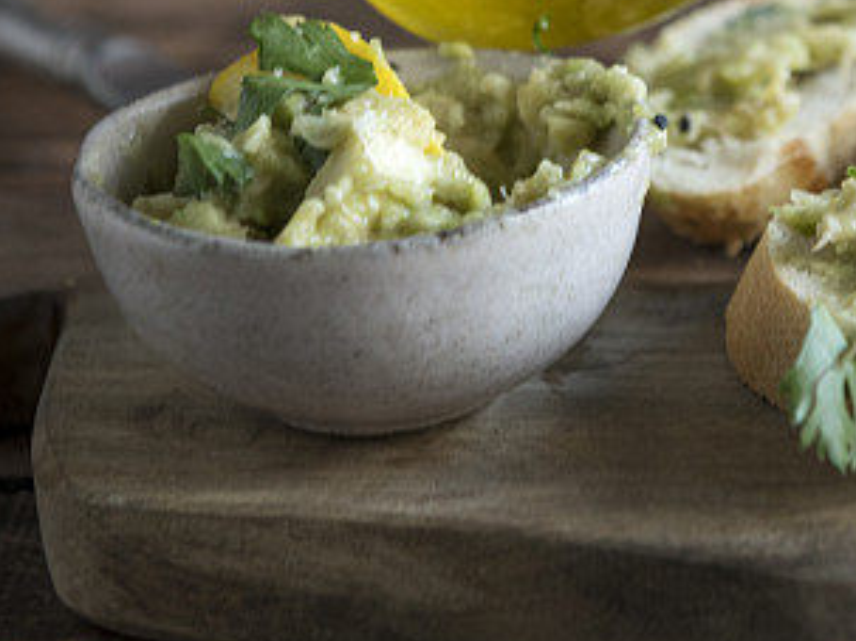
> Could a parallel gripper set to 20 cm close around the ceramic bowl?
yes
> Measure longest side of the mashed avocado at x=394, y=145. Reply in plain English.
The physical length of the mashed avocado at x=394, y=145 comes to roughly 8.7 cm.
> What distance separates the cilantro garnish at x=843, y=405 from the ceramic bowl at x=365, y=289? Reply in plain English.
The distance separating the cilantro garnish at x=843, y=405 and the ceramic bowl at x=365, y=289 is roughly 8.0 cm.
